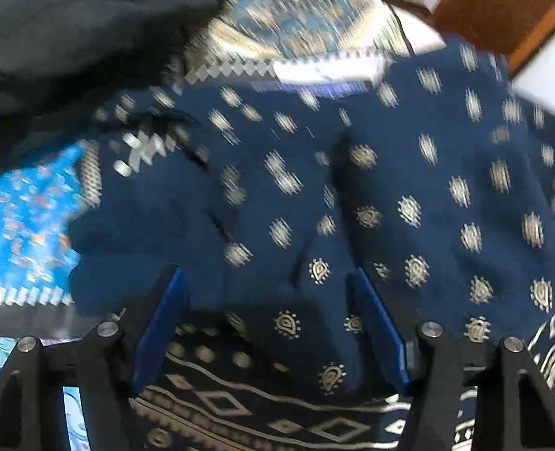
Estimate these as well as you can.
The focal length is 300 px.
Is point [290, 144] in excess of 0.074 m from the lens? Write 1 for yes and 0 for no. 1
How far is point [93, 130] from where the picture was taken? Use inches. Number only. 8
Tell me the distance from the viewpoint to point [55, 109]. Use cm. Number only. 17
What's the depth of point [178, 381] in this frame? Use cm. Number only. 14
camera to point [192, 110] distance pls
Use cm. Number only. 16
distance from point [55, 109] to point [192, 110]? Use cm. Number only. 12
